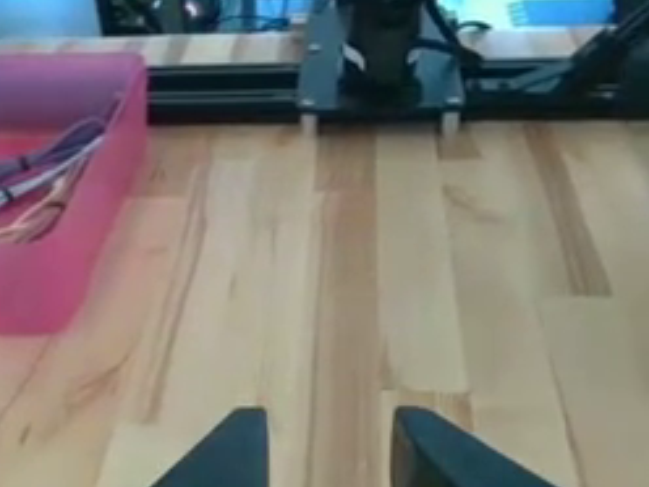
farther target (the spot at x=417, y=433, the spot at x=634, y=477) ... spot at x=634, y=477
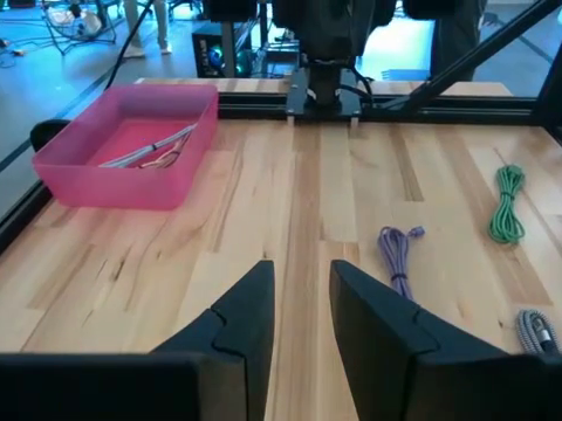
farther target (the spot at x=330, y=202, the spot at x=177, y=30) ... spot at x=177, y=30
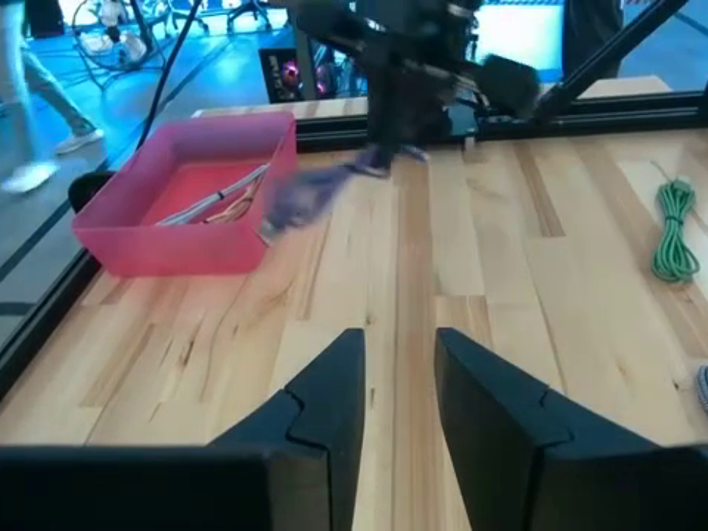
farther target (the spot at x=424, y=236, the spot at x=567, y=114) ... spot at x=567, y=114
